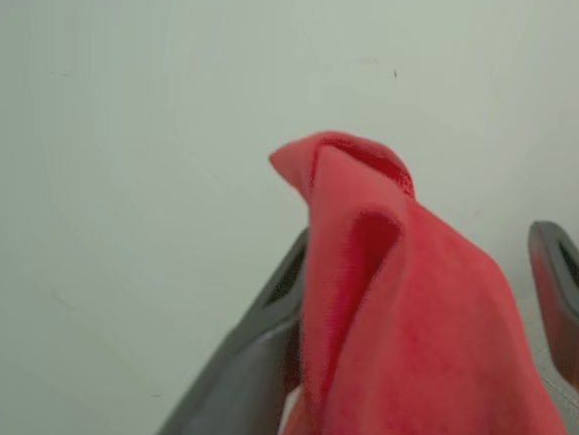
Q: how far away is the spot at pixel [219, 285] from the camera in this shot
In millimeters, please. Tell me briefly.
A: 669mm from the camera.
Q: how far away is the spot at pixel [152, 107] from the camera in this shot
In millimeters, please. Tell me briefly.
A: 557mm from the camera.
Q: how far away is the spot at pixel [0, 410] from the camera in this shot
In millimeters, please. Tell me briefly.
A: 635mm from the camera.
Q: how far away is the spot at pixel [42, 196] from the camera in this shot
In millimeters, please. Tell me briefly.
A: 559mm from the camera.
Q: how far away is the spot at pixel [20, 340] from the camera in this shot
In millimeters, please. Tell me briefly.
A: 610mm from the camera.
Q: how far away is the spot at pixel [323, 42] from the camera in this shot
In millimeters, please. Tell me briefly.
A: 587mm from the camera.
